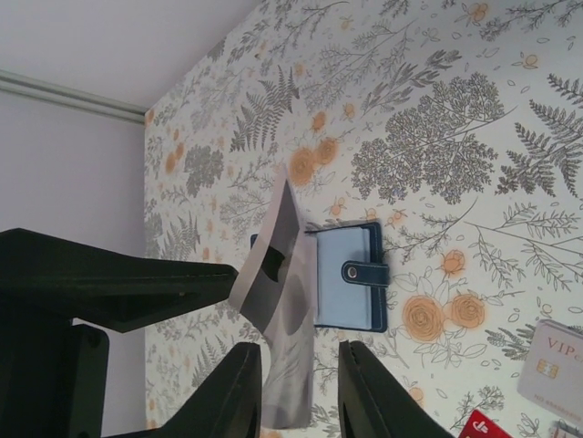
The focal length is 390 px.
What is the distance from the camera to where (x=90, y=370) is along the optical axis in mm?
160

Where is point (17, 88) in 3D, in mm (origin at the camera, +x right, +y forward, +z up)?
(-506, 725, 240)

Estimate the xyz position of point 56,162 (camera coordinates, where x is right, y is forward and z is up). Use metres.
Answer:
(-0.458, 0.762, 0.109)

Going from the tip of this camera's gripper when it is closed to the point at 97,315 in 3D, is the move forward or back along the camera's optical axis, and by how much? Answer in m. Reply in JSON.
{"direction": "forward", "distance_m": 0.063}

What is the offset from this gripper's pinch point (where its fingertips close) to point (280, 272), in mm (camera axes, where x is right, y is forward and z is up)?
(-7, 20, 19)

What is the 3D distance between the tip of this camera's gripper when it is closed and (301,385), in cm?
0.8

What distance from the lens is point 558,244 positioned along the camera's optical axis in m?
0.263

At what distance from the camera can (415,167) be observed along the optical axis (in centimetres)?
35.1

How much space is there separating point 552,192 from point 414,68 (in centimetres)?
16.5

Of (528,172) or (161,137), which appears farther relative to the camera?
(161,137)

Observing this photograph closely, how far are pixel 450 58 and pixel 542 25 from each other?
7.0 cm

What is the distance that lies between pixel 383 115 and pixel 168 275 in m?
0.306

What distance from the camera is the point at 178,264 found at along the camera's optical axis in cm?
13.5

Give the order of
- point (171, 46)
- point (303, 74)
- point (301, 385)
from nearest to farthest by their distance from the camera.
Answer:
point (301, 385) < point (303, 74) < point (171, 46)

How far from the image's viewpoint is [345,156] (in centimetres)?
41.5

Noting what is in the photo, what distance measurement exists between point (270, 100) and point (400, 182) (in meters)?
0.240

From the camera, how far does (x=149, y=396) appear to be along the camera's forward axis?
726mm

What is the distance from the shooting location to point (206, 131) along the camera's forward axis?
64.1cm

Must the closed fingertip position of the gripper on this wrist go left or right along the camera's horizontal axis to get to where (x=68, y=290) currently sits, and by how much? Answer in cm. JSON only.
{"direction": "left", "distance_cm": 7.8}

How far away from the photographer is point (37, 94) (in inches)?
29.36

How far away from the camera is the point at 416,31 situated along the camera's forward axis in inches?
14.20

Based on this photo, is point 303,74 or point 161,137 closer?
point 303,74

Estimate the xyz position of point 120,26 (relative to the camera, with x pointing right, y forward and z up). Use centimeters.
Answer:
(-26.4, 60.6, 29.6)

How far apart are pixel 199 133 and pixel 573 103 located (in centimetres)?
53.4

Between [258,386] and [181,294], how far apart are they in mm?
67

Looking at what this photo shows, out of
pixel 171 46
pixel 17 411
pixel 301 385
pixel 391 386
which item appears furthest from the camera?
pixel 171 46

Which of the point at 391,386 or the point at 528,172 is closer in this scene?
the point at 391,386
